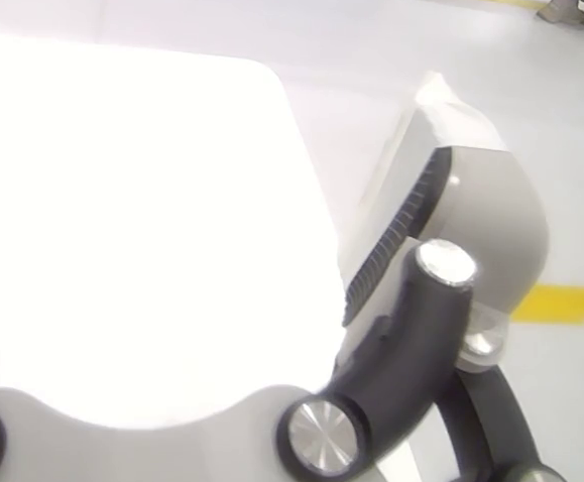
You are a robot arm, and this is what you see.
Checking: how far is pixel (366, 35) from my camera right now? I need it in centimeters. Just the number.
192.8

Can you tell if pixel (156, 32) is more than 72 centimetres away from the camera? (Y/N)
Y

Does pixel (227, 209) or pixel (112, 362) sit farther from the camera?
pixel (227, 209)

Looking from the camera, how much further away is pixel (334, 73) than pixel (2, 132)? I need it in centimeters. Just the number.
141.9

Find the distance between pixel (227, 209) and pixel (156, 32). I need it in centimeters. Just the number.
139.0

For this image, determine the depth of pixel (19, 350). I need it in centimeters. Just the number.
25.5

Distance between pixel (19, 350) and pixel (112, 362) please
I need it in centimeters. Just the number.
5.1

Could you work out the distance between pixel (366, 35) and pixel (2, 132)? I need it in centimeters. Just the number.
184.4

